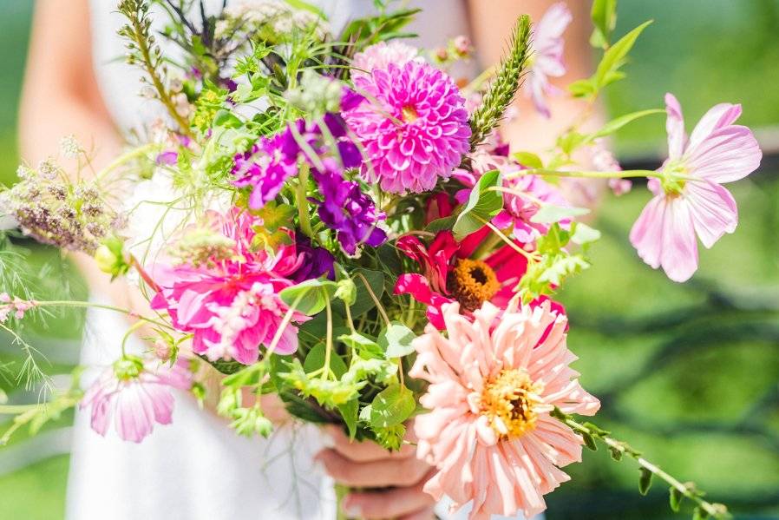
**Looking at this photo, what's the depth of the purple petunia-like bloom at pixel (409, 127) in cm?**
51

**the camera and the wildflower sprig at pixel (502, 84) less than 100 cm apart? Write 1 for yes and 0 for no.**
1

**The spot at (477, 361) — depth in cm?**
50

**How far does the camera sit from the magenta flower at pixel (694, 189) in cm?**
52

**Estimate, in the real 3D scene, the distance from the spot at (240, 20) to the wildflower sprig at pixel (502, 84). Report lengths in cm.**
14

**Compute the norm of the vector from the spot at (688, 251) to the flower stem at pixel (304, 201). Report lengths in cm.**
18

**what's the real distance the purple petunia-like bloom at pixel (409, 127) to the magenta flower at pixel (694, 189)
Report lengths in cm.**
14

